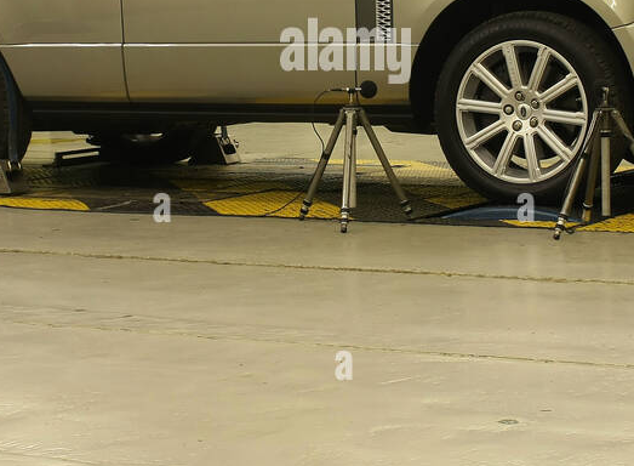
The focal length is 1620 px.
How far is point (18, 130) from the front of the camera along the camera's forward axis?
693 centimetres

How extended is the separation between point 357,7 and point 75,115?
4.86 feet

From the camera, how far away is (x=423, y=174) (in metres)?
7.45

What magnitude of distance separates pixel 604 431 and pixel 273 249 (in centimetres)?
248

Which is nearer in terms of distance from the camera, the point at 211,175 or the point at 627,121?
the point at 627,121

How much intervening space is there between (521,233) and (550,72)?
0.64 m

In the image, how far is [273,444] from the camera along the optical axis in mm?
2823

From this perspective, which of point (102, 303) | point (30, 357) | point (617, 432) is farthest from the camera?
point (102, 303)

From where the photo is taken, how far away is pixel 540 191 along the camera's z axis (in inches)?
227

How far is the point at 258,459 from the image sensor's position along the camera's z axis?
2.73m

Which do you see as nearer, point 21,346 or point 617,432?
point 617,432

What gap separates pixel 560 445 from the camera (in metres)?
2.78

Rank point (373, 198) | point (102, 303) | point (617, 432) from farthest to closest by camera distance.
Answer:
point (373, 198) > point (102, 303) > point (617, 432)

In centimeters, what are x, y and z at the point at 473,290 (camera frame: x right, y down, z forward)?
(42, 16, 439)

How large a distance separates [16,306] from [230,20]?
7.42ft

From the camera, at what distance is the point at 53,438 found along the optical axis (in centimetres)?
290

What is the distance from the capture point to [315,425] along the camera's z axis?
295 cm

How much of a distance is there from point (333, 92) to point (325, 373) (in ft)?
9.46

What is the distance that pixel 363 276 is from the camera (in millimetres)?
4686

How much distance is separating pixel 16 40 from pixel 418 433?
4306 millimetres

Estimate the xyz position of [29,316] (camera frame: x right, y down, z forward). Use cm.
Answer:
(-73, 21, 413)

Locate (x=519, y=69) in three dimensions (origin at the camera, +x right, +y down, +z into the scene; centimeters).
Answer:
(72, -58, 574)

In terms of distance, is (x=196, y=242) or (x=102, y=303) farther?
(x=196, y=242)
